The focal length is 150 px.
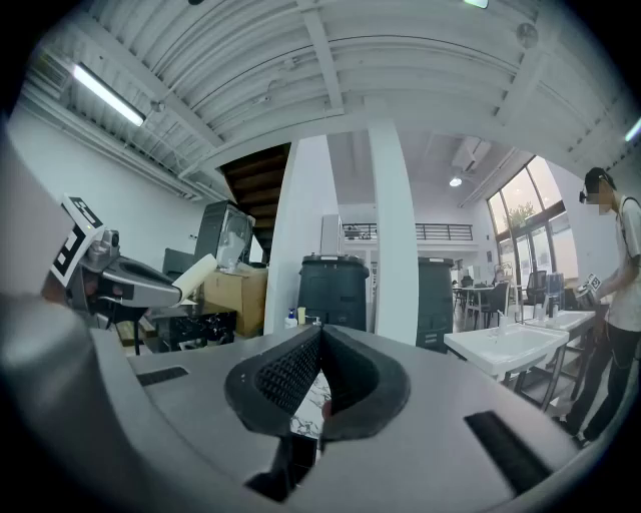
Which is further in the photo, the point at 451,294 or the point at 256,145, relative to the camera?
the point at 256,145

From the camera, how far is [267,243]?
10.750ft

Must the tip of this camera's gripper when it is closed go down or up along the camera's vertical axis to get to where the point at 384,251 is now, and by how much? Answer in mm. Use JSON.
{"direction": "up", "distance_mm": 59}

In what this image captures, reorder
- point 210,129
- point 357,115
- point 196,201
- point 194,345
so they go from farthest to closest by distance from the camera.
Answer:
point 196,201 → point 210,129 → point 357,115 → point 194,345

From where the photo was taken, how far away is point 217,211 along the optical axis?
169.9 cm

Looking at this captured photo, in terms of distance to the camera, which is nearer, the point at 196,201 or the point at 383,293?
the point at 383,293

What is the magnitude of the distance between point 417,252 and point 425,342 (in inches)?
27.63

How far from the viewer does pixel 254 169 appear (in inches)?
82.34

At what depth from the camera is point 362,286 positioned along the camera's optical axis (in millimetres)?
1177

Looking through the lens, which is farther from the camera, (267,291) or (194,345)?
(267,291)

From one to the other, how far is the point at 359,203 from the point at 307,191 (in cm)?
453.8

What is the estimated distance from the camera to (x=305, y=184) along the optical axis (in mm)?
1763

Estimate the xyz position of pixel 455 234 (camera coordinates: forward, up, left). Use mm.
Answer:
(4758, 702, -5173)

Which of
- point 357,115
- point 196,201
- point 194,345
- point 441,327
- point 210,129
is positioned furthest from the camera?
point 196,201

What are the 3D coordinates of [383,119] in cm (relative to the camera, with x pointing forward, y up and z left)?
(99.1, 113.6, -51.9)

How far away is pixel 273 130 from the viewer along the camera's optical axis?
1.395 meters

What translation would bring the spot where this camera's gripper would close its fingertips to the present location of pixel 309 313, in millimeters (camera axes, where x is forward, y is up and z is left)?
(1045, -425, 90)

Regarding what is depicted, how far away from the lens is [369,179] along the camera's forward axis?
181.31 inches

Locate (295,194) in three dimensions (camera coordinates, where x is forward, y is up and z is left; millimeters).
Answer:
(1502, 604, 272)

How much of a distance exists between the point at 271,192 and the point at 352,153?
8.952ft

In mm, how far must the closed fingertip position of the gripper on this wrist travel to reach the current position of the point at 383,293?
754

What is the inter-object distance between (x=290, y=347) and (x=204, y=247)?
2.152 m

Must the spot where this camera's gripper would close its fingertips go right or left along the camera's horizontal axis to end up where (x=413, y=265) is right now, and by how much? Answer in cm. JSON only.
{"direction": "right", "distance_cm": 50.1}

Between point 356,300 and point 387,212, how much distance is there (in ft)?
2.212

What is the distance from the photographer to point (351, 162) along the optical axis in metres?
4.012

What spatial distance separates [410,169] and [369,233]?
9.315 ft

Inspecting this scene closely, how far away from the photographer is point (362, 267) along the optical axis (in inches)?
47.43
